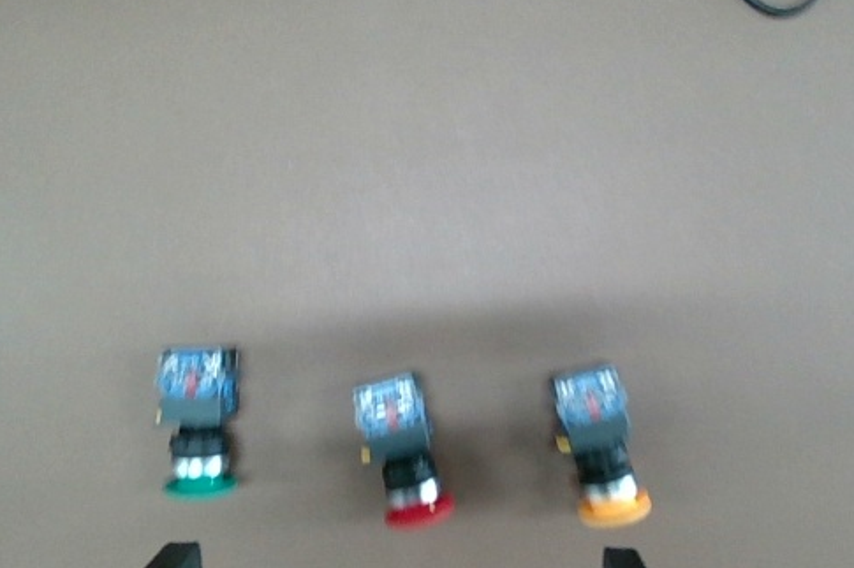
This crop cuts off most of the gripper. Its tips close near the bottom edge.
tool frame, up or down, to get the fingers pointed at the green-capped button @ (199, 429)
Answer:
Down
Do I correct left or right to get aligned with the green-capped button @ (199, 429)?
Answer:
left
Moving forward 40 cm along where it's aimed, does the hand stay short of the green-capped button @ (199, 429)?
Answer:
No
